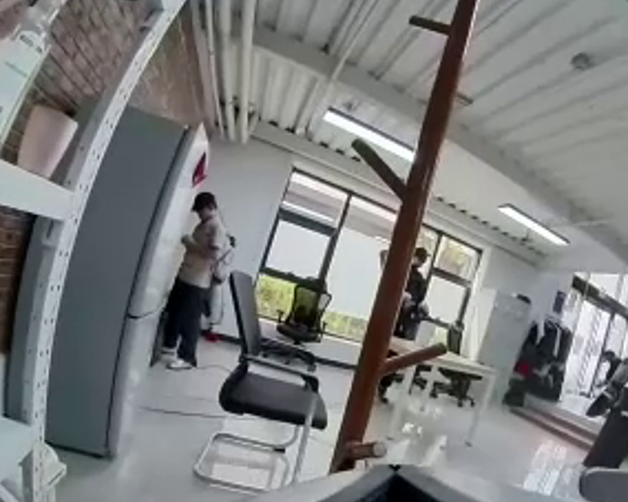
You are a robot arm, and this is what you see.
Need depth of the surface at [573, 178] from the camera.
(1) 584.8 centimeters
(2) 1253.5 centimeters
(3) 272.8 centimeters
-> 3
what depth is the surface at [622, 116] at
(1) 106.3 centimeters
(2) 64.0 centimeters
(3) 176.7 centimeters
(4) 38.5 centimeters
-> 3
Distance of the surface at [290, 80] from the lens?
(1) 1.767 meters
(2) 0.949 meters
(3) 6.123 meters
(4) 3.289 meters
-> 4
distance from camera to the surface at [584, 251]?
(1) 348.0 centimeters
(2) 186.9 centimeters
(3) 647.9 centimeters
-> 1
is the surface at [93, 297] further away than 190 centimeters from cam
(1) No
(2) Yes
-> 1
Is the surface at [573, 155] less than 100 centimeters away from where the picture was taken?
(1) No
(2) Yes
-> 1
